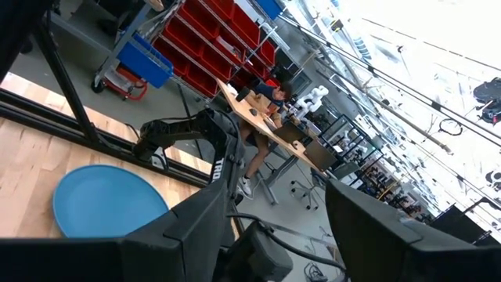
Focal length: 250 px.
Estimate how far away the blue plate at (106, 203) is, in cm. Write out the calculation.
Real size ≈ 25.3 cm
Edge pixels: (53, 201), (163, 201)
Apparent size = 163 − 53 = 110 px
Distance = focal length × real size / apparent size = 250 × 25.3 / 110 = 57.5 cm
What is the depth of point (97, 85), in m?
2.267
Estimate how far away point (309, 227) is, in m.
3.677
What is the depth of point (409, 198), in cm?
461.4
